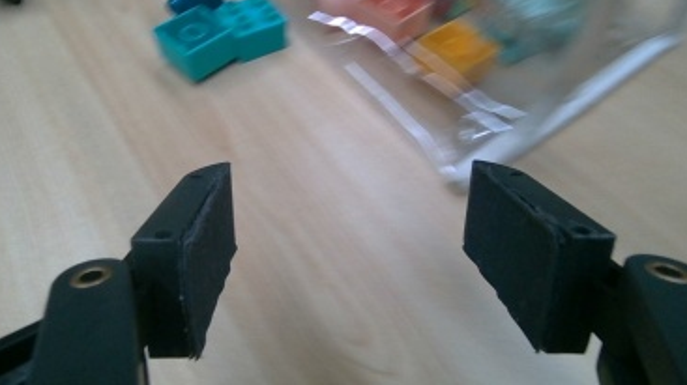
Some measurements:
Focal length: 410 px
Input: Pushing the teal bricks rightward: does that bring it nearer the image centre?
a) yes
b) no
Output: a
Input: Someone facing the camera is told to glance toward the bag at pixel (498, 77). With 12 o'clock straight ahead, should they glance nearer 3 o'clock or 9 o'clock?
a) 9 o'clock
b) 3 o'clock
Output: a
